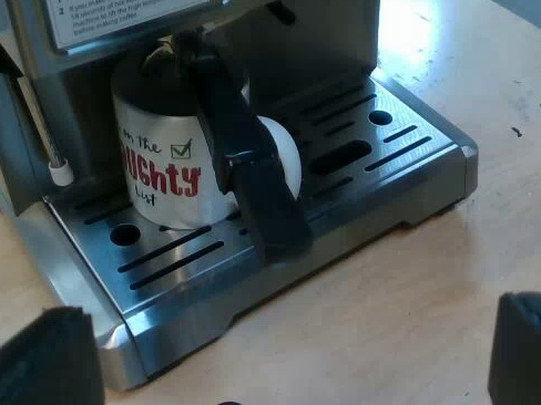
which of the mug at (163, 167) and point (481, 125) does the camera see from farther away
Point (481, 125).
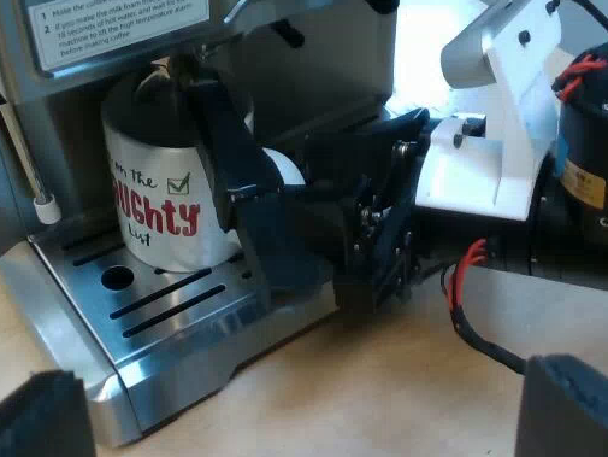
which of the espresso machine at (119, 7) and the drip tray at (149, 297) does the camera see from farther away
The drip tray.
